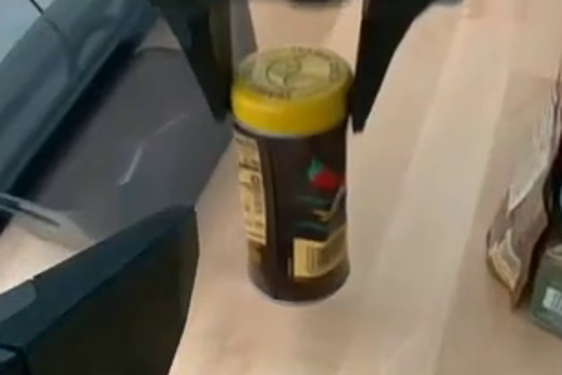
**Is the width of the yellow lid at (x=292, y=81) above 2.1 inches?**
No.

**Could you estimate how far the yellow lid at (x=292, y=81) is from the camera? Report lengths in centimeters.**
22.0 centimeters.

